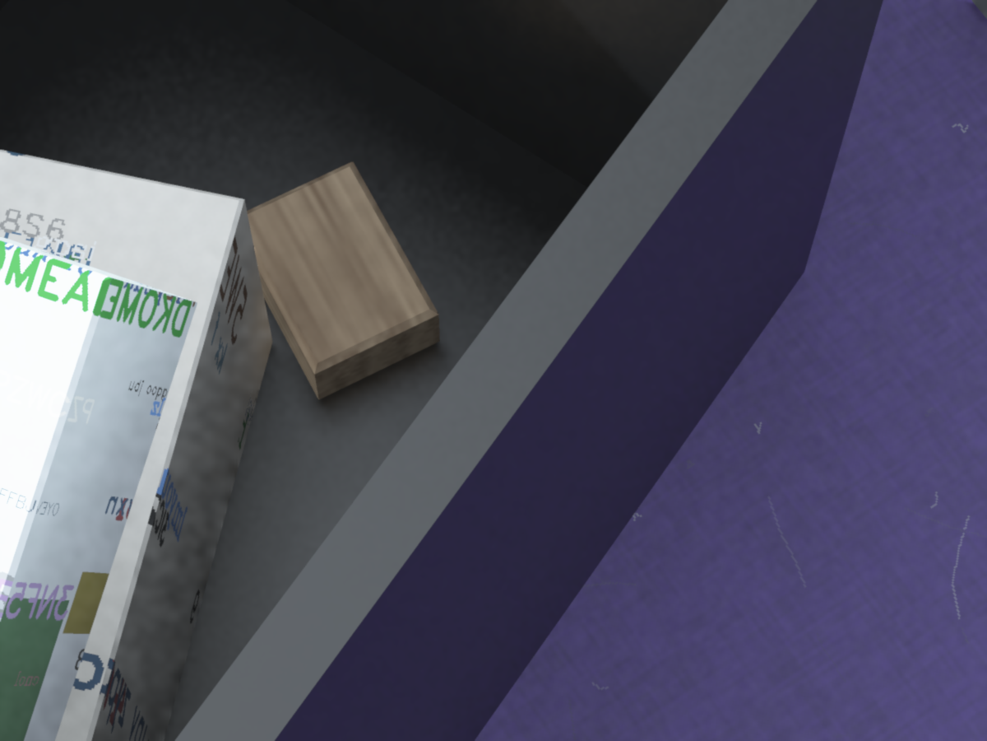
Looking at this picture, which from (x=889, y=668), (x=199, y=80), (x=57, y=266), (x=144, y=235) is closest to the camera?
(x=57, y=266)

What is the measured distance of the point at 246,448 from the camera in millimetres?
559

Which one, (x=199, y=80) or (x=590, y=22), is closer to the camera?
(x=590, y=22)

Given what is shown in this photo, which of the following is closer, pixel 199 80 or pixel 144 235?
pixel 144 235

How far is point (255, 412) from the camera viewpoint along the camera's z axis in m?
0.56

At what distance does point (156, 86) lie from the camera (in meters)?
0.59

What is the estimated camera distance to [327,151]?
1.920ft

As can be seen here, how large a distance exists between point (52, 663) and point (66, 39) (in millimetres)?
237

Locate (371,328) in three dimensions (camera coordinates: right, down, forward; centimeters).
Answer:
(-2.6, -0.9, 55.0)

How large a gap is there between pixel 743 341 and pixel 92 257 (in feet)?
0.47

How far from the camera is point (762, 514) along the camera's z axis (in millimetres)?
557

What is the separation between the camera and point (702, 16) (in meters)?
0.48

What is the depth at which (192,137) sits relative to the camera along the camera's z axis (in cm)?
58.6

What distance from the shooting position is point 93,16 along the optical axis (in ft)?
1.96

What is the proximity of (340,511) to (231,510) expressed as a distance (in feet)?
0.08

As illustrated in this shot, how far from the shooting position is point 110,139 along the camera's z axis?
58.6 centimetres

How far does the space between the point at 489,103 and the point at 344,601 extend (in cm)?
22.5

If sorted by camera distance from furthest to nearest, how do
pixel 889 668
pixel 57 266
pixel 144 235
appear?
pixel 889 668, pixel 144 235, pixel 57 266

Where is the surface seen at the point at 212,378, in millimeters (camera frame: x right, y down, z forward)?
(-55, 2, 505)

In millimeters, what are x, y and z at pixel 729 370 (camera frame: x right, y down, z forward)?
(52, 0, 563)

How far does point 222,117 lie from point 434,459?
0.740 feet

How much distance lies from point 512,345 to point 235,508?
0.18 m

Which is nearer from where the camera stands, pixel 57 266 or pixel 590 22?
pixel 57 266
